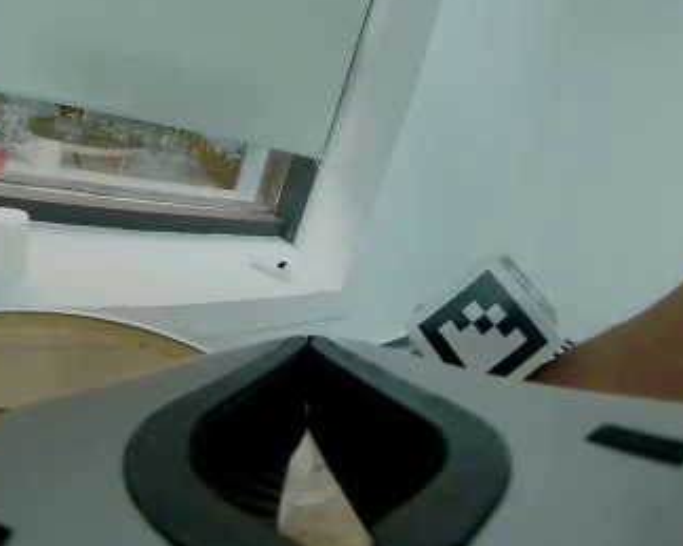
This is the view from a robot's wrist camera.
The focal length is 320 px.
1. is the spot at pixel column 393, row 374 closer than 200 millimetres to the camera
Yes
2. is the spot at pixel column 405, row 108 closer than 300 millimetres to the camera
No
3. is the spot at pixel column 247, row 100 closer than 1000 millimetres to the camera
Yes
